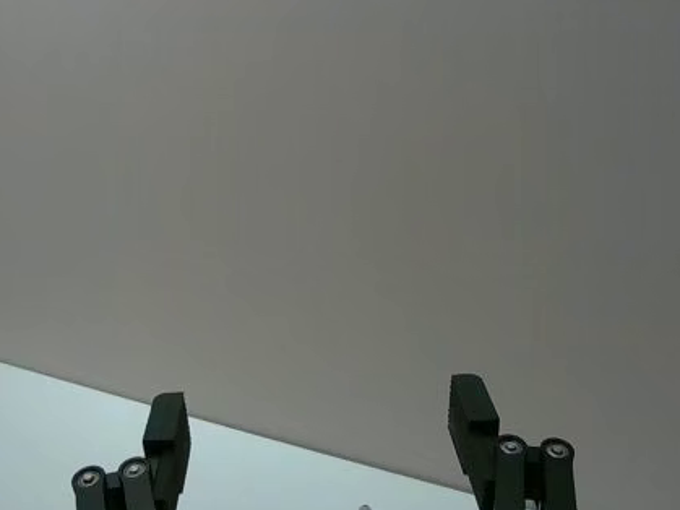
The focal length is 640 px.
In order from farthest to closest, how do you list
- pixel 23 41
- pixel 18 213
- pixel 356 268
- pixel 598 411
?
1. pixel 18 213
2. pixel 23 41
3. pixel 356 268
4. pixel 598 411

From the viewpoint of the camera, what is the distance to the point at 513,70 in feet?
1.21

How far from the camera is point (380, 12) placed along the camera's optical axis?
0.39m

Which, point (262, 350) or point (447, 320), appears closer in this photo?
point (447, 320)

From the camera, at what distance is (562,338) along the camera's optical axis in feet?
1.35

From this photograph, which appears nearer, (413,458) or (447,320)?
(447,320)

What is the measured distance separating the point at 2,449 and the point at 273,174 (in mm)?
354

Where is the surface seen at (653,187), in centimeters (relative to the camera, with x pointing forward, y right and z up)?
(35.8, 17.1, 3.7)

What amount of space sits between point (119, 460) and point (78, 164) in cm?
25.9

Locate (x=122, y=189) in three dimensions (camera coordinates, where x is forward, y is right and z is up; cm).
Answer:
(54.6, -19.0, 5.8)

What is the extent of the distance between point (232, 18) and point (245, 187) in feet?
0.41

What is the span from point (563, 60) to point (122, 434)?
1.526ft

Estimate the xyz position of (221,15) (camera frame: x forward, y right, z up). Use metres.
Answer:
(0.444, -0.085, 0.172)

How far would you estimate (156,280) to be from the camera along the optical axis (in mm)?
565

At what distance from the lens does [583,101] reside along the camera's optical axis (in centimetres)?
35.8

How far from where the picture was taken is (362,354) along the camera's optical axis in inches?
19.28

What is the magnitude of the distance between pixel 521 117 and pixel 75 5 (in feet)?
1.20

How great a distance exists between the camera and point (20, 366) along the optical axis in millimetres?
702

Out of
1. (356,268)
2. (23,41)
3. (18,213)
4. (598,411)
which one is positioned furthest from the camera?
(18,213)

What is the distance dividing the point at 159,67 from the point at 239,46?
78 mm

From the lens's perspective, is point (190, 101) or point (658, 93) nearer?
point (658, 93)

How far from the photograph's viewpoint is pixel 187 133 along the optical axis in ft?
1.62

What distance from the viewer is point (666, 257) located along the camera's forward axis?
1.206 ft
